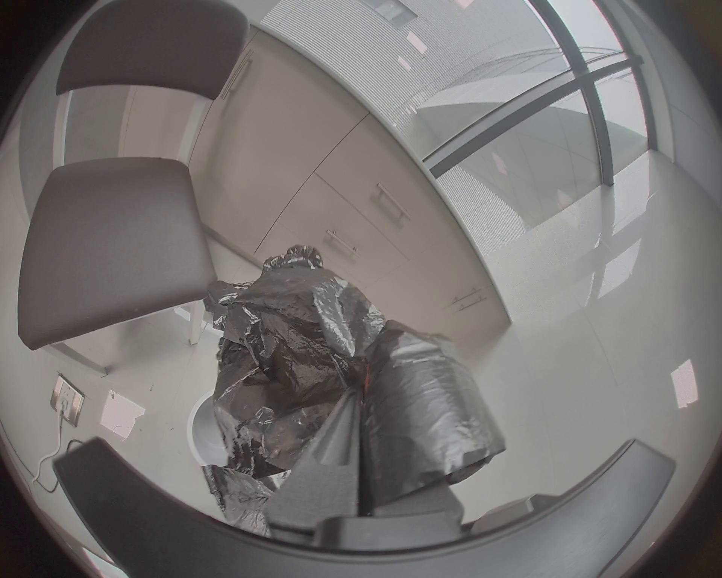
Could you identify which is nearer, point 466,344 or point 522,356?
point 522,356

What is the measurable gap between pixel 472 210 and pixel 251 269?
4.238 feet

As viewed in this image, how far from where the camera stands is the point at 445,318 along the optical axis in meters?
0.973

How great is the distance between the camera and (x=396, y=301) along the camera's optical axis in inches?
35.21

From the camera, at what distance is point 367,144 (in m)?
0.431

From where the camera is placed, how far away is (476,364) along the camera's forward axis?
3.302 feet

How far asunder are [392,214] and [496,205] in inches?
36.11

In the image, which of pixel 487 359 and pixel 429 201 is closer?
pixel 429 201

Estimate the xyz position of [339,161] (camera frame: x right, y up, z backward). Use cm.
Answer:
(-6.0, 34.5, -46.8)

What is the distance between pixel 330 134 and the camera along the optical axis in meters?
0.415

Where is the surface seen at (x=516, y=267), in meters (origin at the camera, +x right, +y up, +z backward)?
(1.047, 0.145, -1.091)

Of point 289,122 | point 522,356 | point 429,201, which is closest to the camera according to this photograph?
point 289,122

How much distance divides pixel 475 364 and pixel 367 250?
0.940m

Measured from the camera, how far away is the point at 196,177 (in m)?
0.477

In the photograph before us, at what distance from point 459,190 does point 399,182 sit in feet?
2.315

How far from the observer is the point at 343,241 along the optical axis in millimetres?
666

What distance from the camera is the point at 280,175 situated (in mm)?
499

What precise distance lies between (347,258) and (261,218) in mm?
342

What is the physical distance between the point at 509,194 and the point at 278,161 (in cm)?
124.7

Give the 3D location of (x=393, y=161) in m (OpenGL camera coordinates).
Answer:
(0.085, 0.340, -0.460)

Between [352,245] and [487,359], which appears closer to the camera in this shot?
[352,245]

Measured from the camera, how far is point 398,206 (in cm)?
54.8

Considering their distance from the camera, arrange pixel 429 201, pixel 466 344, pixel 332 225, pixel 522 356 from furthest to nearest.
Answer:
pixel 466 344, pixel 522 356, pixel 332 225, pixel 429 201
